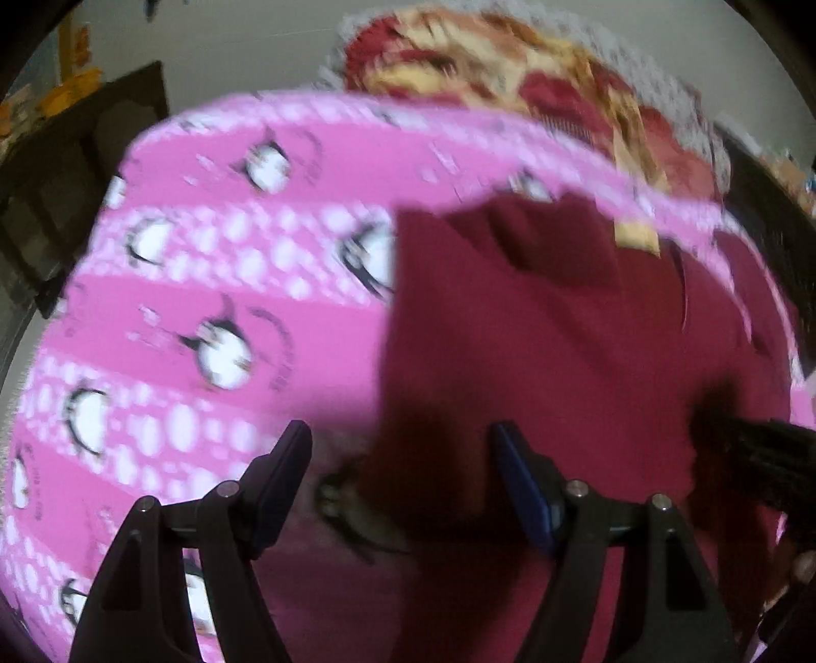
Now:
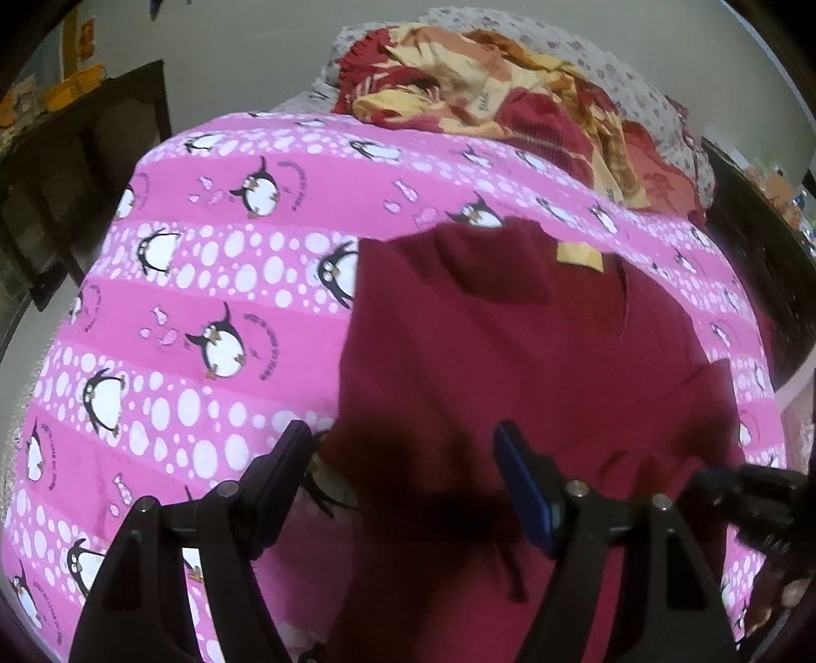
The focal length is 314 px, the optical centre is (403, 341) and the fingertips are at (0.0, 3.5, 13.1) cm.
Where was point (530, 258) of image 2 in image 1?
[598, 237]
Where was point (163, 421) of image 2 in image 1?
[153, 444]
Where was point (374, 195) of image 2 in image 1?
[406, 165]
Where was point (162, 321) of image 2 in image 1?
[153, 321]
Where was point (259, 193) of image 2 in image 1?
[268, 168]
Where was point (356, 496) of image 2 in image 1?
[403, 537]
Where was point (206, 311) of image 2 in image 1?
[204, 307]
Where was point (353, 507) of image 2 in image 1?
[400, 551]
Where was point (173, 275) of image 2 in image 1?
[166, 266]
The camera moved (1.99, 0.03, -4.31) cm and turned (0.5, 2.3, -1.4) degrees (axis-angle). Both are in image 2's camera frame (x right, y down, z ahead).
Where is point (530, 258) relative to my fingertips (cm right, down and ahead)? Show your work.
Match in image 1: (598, 237)
Lens distortion: too large to triangulate
Depth by eye ≈ 19.9 cm
Right of the camera ≈ 8.8 cm
Down from the camera ≈ -5.7 cm
From the fingertips = (right, down, depth) - fingertips = (8.8, -5.7, 19.9) - (0.0, 3.5, 13.1) = (8.8, -9.2, 6.8) cm
Would closing now pinch that exact spot? no
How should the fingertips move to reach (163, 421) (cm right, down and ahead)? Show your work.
Match in image 1: (153, 444)
Lens distortion: noticeable, but triangulation still works here
With the camera's turn undone = (153, 444) rotated by (-0.5, -2.3, 1.4) degrees = (128, 444)
Shift in x = 128 - 163 = -35 px
Pixels from centre = 128 - 403 = -275 px
Depth = (focal length × move right - pixels from centre × move ahead) / shift = (314 × 1.99 - (-275) × (-4.31)) / (-35) = (624.86 - 1185.25) / (-35) = -560.39 / (-35) = 16.0 cm
Right of the camera ≈ -16.1 cm
Down from the camera ≈ 5.4 cm
From the fingertips = (right, down, depth) - fingertips = (-16.1, 5.4, 16.0) - (0.0, 3.5, 13.1) = (-16.1, 1.9, 2.9) cm
Would closing now pinch that exact spot? no
